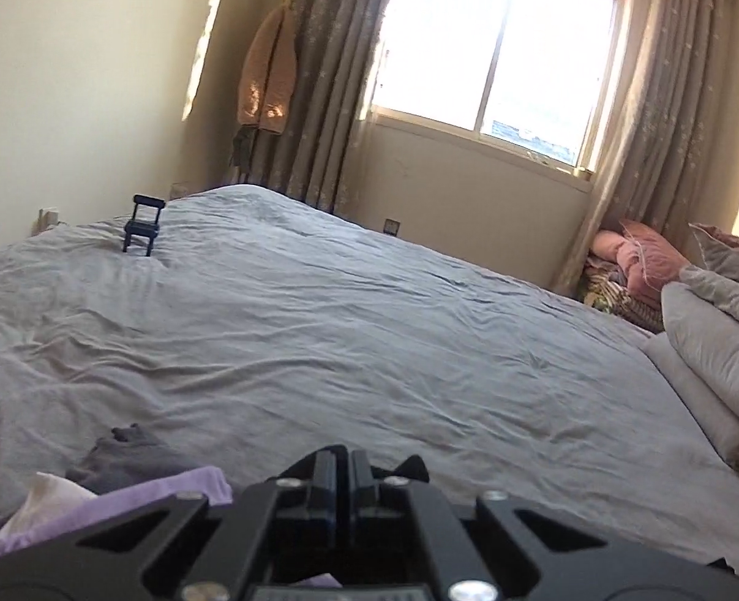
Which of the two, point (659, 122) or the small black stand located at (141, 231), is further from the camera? point (659, 122)
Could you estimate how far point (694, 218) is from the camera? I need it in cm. 208.4
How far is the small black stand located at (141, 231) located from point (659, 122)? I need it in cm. 247.4
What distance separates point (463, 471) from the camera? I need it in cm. 48.1
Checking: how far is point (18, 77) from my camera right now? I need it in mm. 1009
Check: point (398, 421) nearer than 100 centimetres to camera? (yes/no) Yes
